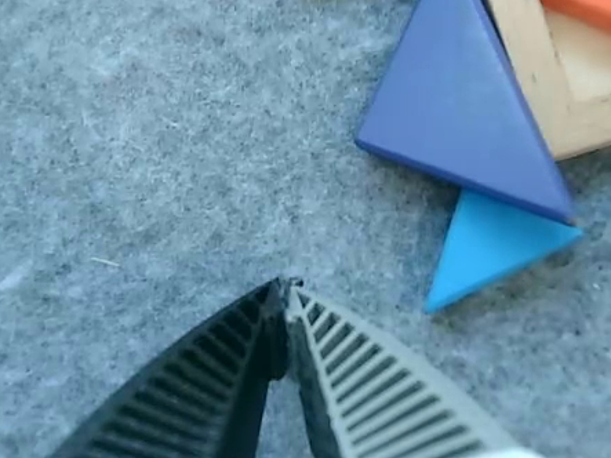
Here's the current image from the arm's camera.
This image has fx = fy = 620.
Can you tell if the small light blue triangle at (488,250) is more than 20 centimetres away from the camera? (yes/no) No
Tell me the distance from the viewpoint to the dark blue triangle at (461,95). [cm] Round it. 12 centimetres
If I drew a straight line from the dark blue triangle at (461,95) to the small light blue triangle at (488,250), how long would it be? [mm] 31 millimetres
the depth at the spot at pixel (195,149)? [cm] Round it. 14 centimetres
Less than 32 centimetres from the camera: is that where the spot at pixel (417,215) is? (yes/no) Yes
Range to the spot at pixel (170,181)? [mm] 144 millimetres
